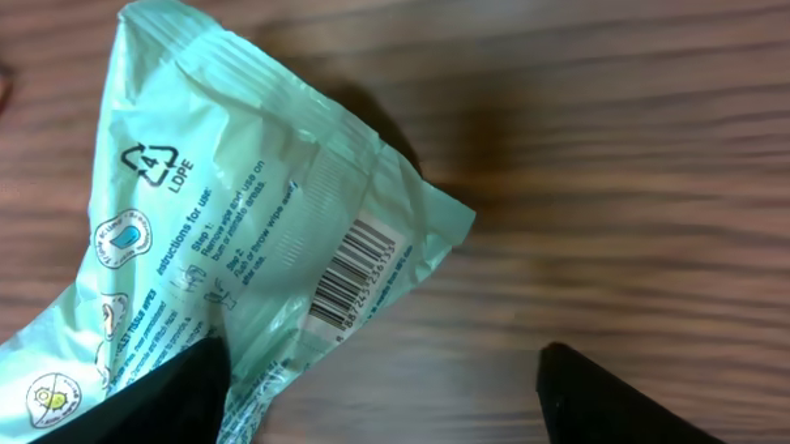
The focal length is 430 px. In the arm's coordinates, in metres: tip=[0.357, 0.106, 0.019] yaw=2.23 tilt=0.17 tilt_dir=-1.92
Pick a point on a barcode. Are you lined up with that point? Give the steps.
Barcode: pixel (354, 277)
Spot straight below the gripper: (394, 299)
Gap right in the image: about -0.007 m
Gap up in the image: about 0.019 m
Image right, in the arm's axes = (cos(yaw), sin(yaw)) = (cos(2.23), sin(2.23)) = (-0.612, 0.790)
Image up, in the arm's axes = (-sin(yaw), cos(yaw)) = (-0.790, -0.612)
Move = gap right * image right + gap up * image up = -0.007 * (-0.612, 0.790) + 0.019 * (-0.790, -0.612) = (-0.011, -0.017) m
New position = tip + move = (0.357, 0.106) + (-0.011, -0.017) = (0.346, 0.089) m
Length of the move = sqrt((-0.011)^2 + (-0.017)^2) = 0.02025 m
Lined up (within 0.02 m)? 0.02025 >= 0.02, so no
